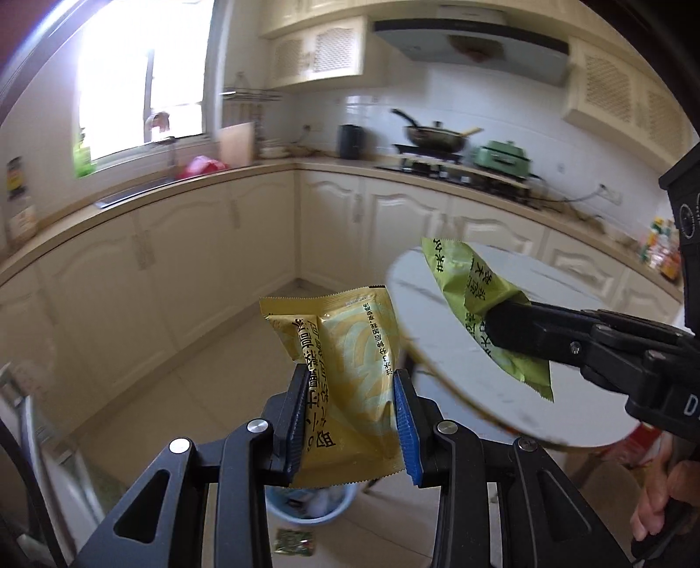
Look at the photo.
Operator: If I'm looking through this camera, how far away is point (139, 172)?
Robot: 41.8 in
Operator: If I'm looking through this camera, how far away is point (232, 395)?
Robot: 44.9 in
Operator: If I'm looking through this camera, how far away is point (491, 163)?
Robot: 41.1 in
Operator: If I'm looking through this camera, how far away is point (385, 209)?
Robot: 52.2 in
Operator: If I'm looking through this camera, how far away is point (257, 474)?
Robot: 2.4 in
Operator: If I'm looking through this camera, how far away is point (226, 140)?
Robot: 52.8 in
